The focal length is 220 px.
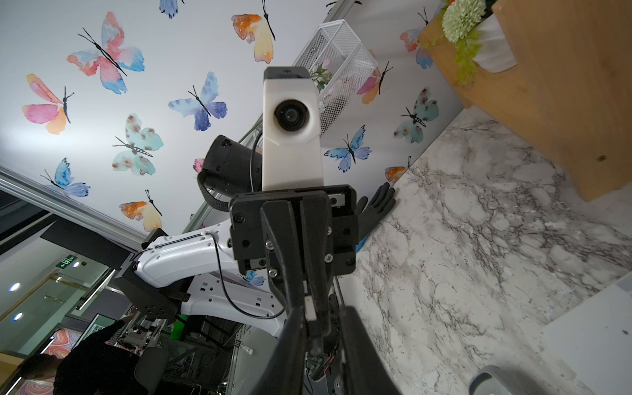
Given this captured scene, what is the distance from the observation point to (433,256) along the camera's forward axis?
43.3 cm

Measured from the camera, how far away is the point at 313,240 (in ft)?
0.411

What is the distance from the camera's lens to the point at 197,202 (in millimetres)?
639

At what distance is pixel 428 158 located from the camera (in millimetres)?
583

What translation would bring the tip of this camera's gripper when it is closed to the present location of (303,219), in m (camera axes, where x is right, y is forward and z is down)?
(-0.013, 0.041, -0.038)

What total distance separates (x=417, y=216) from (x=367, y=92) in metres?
0.331

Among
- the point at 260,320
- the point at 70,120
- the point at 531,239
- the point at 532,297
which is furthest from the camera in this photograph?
the point at 70,120

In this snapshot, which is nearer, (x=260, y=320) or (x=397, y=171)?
(x=260, y=320)

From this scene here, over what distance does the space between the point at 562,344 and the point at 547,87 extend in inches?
10.41

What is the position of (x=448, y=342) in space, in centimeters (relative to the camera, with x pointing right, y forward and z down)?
(20.3, 34.4, 21.2)

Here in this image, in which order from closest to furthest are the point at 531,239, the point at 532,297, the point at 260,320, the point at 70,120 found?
the point at 532,297, the point at 531,239, the point at 260,320, the point at 70,120

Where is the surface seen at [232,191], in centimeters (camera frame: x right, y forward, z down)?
(-8.3, 21.4, -0.4)

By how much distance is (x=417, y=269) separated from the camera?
1.461ft

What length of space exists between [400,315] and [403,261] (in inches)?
4.05

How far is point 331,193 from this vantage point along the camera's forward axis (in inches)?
6.63

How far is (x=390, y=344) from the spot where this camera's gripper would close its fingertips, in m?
0.401

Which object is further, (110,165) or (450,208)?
(110,165)

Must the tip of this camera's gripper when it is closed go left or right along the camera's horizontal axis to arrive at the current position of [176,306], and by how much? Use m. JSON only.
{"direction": "left", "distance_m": 0.232}

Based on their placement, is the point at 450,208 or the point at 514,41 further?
the point at 450,208

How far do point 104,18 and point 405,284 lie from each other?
2.653 feet

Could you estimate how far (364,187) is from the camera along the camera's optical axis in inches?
27.84

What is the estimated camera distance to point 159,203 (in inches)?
24.41

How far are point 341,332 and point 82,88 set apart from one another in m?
0.735

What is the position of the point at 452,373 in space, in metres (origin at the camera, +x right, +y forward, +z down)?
(0.196, 0.321, 0.240)

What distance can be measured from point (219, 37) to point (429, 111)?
1.883 feet

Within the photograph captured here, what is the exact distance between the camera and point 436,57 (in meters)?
0.489

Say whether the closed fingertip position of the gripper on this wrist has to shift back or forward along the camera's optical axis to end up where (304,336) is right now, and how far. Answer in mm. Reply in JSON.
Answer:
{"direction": "back", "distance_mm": 21}
